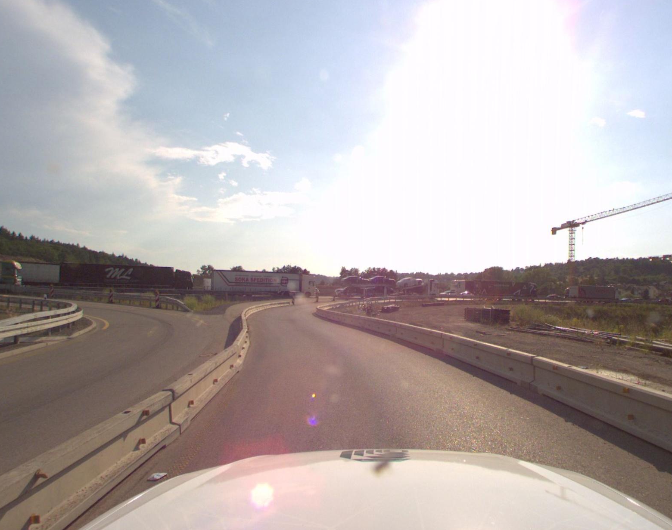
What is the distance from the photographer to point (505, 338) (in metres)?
17.4

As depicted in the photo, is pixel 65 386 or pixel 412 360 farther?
pixel 412 360

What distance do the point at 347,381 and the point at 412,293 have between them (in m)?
72.6

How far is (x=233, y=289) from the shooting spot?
6604 cm

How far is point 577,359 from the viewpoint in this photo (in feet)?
38.5

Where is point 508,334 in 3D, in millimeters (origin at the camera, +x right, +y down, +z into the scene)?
(8602, 3423, 19970)

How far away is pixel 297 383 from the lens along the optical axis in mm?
7035

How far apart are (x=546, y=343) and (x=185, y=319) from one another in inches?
750

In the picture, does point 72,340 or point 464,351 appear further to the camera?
point 72,340

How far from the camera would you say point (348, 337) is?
14.3m

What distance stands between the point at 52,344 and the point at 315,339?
27.6 feet

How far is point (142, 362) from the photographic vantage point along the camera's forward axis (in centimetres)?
993

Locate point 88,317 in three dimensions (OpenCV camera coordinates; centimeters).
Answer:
(-1485, 322, 2645)

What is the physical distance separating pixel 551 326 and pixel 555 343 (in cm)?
753

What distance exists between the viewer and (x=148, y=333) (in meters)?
17.1

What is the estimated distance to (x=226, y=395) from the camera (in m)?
6.45

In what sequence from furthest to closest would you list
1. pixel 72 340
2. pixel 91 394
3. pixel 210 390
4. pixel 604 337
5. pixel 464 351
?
pixel 604 337, pixel 72 340, pixel 464 351, pixel 91 394, pixel 210 390

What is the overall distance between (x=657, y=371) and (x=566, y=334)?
1024cm

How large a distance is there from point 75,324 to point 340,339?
15.1 m

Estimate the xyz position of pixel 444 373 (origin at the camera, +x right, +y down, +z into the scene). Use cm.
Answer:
(203, 198, 748)

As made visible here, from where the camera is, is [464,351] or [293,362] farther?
[293,362]

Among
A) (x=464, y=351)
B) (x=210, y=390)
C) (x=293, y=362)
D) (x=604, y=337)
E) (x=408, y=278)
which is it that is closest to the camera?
(x=210, y=390)

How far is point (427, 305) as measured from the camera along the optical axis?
214ft
